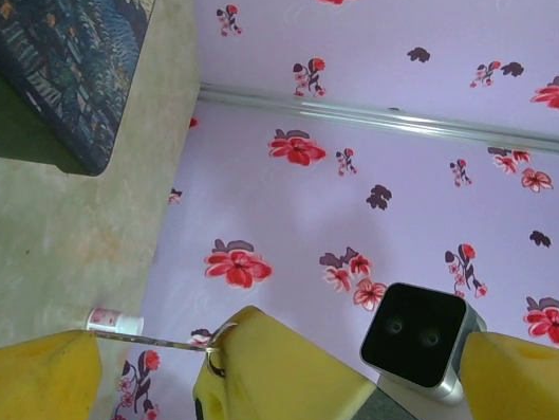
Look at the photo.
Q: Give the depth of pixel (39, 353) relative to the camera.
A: approx. 3.0 in
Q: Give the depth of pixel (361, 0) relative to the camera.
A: approx. 26.2 in
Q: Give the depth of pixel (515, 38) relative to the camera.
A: approx. 27.5 in
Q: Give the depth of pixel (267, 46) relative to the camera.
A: approx. 30.1 in
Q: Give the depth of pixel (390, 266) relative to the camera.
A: approx. 30.2 in
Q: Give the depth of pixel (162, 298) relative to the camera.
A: approx. 27.4 in
